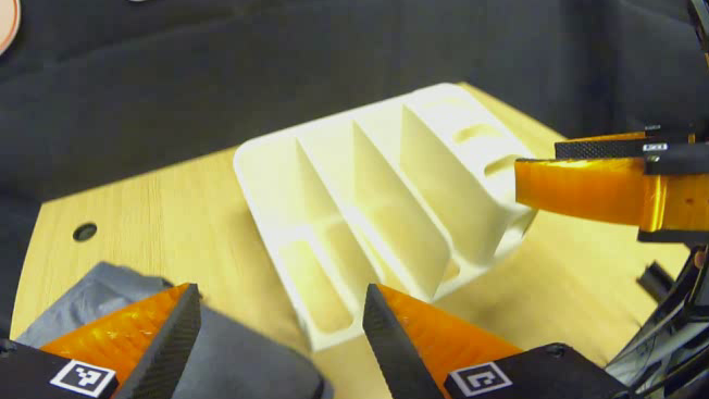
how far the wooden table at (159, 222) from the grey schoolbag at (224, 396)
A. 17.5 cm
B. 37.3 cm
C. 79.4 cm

B

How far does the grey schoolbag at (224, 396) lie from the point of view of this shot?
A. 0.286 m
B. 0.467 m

A

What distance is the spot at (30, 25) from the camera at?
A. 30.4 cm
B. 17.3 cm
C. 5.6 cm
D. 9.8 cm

A

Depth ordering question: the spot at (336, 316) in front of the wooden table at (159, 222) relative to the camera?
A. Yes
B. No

A

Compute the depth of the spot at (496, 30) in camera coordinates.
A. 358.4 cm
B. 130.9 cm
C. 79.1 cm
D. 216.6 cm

C

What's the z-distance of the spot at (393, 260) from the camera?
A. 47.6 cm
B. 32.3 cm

A

